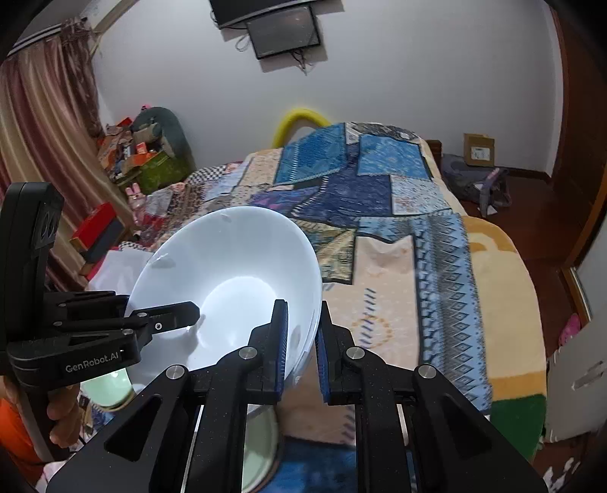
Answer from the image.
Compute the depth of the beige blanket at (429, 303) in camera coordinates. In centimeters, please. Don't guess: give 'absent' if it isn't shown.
approx. 26.7cm

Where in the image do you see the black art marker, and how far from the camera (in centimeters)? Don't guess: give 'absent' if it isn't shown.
absent

